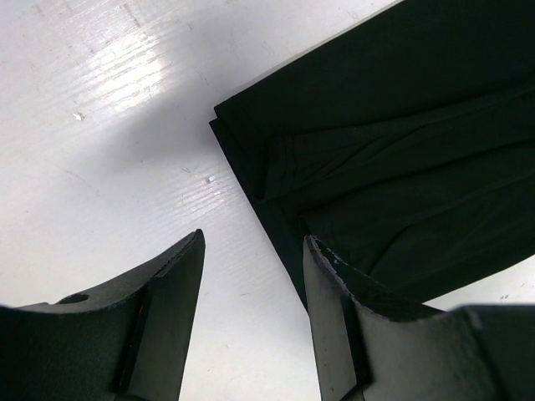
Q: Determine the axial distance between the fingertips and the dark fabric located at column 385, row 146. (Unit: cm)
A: 9.4 centimeters in the pointing direction.
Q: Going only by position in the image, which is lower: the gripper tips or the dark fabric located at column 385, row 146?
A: The gripper tips are lower in the image.
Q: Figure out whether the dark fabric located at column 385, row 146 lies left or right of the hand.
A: The dark fabric located at column 385, row 146? right.
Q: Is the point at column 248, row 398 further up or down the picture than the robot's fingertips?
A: In the picture, the point at column 248, row 398 appears further down.
